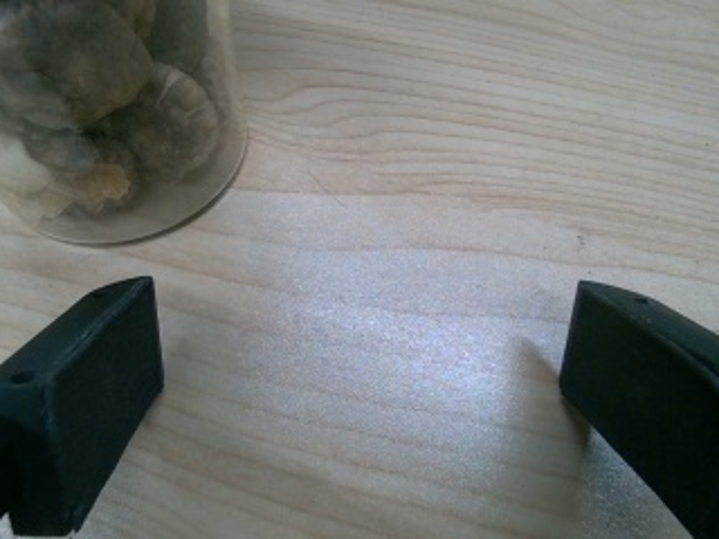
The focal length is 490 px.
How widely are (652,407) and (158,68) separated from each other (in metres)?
0.094

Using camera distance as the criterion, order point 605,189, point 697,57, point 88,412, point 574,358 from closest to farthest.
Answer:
point 88,412
point 574,358
point 605,189
point 697,57

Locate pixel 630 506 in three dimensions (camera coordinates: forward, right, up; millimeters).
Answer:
(92, 49, -43)

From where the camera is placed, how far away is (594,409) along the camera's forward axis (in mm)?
82

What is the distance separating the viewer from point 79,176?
0.296 feet

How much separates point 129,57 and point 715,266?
0.132m

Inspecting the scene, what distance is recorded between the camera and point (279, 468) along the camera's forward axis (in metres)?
0.090

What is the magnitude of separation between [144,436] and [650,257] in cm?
11.8

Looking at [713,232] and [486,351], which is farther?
[713,232]

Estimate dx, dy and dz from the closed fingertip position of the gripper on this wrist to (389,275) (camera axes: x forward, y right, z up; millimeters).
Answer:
(-1, 8, 5)

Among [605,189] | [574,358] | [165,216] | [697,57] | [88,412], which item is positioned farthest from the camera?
[697,57]

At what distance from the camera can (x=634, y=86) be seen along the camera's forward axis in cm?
15.0

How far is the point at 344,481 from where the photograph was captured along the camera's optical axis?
0.090 meters

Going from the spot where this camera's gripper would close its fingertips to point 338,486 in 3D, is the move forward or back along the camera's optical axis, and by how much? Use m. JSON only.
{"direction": "back", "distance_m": 0.023}

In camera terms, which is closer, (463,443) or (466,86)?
(463,443)

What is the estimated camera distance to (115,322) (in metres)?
0.068

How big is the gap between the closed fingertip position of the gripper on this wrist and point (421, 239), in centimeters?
2.1

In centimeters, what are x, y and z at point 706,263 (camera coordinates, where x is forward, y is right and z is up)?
(12.1, 8.1, 0.1)

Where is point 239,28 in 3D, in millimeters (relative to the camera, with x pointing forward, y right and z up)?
(152, -38, 77)

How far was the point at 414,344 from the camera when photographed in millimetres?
104

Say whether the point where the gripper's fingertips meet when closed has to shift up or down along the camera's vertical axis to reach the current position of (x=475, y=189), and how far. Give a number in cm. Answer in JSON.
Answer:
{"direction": "up", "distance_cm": 2.7}

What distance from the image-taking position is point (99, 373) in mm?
63

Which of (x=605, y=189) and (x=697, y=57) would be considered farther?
(x=697, y=57)

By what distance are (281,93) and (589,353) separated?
10.4cm

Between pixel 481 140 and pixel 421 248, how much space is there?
0.040 metres

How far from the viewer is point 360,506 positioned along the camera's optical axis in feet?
0.289

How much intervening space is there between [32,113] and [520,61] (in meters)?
0.133
